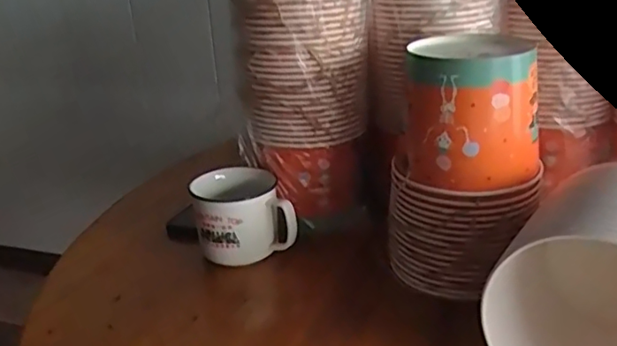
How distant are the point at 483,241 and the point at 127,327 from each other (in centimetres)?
37.5

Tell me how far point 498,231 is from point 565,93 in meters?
0.220

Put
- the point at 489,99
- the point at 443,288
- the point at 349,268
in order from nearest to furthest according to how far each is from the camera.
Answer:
the point at 489,99, the point at 443,288, the point at 349,268

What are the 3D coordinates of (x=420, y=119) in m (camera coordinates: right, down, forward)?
(0.114, -0.055, 0.597)

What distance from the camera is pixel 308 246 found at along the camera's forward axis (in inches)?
29.42

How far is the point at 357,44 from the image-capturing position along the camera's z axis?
0.691 meters

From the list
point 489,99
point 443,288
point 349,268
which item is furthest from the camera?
point 349,268

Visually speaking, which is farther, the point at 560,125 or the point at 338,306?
the point at 560,125

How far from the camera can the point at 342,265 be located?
0.697m

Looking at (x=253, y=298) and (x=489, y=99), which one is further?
(x=253, y=298)

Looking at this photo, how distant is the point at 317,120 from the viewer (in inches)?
27.44

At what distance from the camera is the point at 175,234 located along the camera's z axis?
32.59 inches

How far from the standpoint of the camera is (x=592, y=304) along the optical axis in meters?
0.513

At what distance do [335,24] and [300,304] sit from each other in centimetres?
31.7

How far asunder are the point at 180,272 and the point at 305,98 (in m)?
0.278

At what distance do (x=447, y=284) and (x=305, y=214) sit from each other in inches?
8.66

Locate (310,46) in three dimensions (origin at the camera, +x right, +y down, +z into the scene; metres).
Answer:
(0.002, -0.143, 0.660)

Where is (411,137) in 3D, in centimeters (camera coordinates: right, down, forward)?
(10.9, -3.8, 61.6)

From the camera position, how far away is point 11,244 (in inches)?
92.07

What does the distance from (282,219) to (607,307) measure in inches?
14.06

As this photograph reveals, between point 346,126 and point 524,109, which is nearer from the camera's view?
point 524,109

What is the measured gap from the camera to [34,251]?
236.8cm

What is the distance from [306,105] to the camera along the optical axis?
0.691 m
